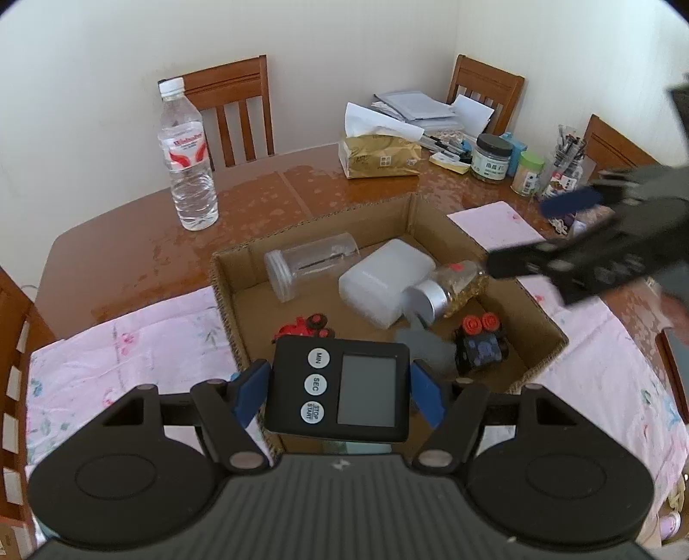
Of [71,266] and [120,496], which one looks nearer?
[120,496]

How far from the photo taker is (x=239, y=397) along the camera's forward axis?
0.101 meters

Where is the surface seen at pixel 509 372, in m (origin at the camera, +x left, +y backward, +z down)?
(-0.165, -0.277, 0.082)

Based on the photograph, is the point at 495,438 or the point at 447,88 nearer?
the point at 495,438

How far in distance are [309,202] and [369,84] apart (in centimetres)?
104.3

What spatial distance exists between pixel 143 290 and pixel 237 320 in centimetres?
16.0

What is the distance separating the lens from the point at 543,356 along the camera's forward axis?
254 millimetres

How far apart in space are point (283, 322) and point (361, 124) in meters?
0.351

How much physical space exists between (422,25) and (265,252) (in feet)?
4.584

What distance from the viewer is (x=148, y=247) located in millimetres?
413

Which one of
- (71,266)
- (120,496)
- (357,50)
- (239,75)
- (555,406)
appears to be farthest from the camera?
(357,50)

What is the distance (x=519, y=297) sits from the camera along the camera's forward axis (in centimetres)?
26.9

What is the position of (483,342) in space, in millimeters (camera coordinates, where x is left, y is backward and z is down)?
(-127, -265, 47)

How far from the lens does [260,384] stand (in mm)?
126

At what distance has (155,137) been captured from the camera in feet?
3.070

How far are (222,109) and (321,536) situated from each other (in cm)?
120.7

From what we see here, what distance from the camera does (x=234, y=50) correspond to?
84.8cm

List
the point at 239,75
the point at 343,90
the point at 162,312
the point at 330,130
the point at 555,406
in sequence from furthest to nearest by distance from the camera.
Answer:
the point at 330,130, the point at 343,90, the point at 239,75, the point at 162,312, the point at 555,406

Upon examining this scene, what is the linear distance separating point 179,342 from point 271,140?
1.003 m

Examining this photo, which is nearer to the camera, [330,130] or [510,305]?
[510,305]

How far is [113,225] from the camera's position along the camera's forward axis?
0.455 metres

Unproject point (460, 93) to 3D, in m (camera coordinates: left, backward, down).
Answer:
(-0.564, -1.239, -0.931)

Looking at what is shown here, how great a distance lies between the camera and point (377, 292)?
28.8 centimetres
